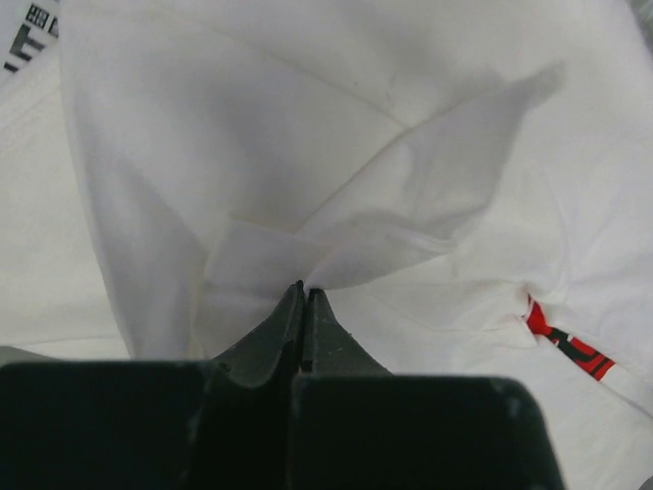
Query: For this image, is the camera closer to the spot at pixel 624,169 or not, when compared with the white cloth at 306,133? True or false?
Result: false
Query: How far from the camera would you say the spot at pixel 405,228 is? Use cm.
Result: 18.0 cm
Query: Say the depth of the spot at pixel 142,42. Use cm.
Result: 12.0 cm
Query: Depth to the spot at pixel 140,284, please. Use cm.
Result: 15.9 cm
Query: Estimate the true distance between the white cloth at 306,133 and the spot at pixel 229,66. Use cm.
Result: 3.5 cm
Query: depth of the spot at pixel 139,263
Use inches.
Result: 6.1 in
